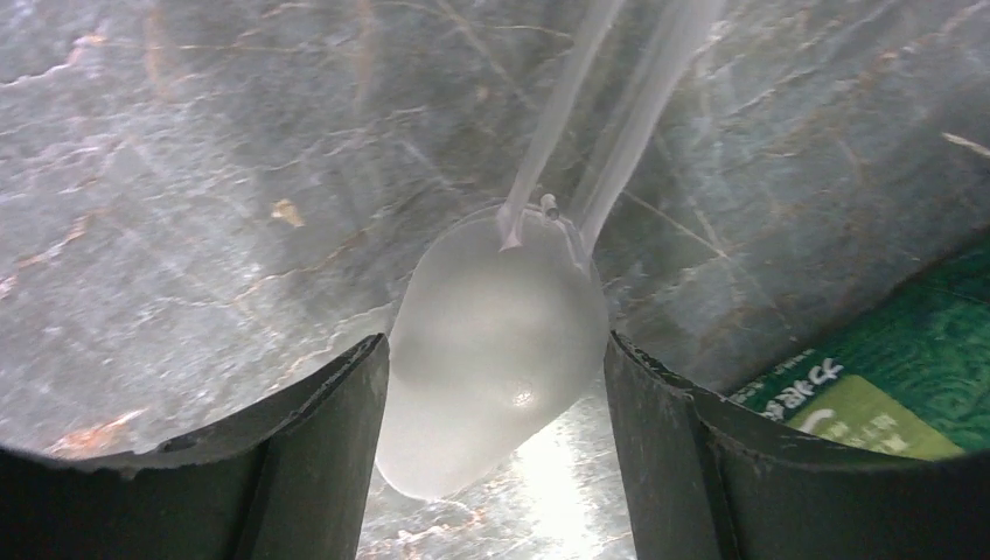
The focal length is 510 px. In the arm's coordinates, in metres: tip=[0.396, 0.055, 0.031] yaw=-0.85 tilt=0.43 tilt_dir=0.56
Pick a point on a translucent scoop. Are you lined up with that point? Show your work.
Translucent scoop: at (490, 362)
Going straight down, the gripper lands at: (495, 333)
Error right in the image ~ -0.001 m
Error up in the image ~ -0.011 m
Image right, in the arm's axes = (cos(yaw), sin(yaw)) = (cos(-0.85), sin(-0.85)) = (0.660, -0.751)
Image up, in the arm's axes = (-sin(yaw), cos(yaw)) = (0.751, 0.660)
Move = error right * image right + error up * image up = -0.001 * (0.660, -0.751) + (-0.011) * (0.751, 0.660) = (-0.009, -0.007) m
Target = tip + move = (0.396, 0.055) + (-0.009, -0.007) = (0.387, 0.048) m
Length of the move = sqrt((-0.009)**2 + (-0.007)**2) = 0.011 m
Lined up (within 0.02 m)? 0.011 < 0.02, so yes
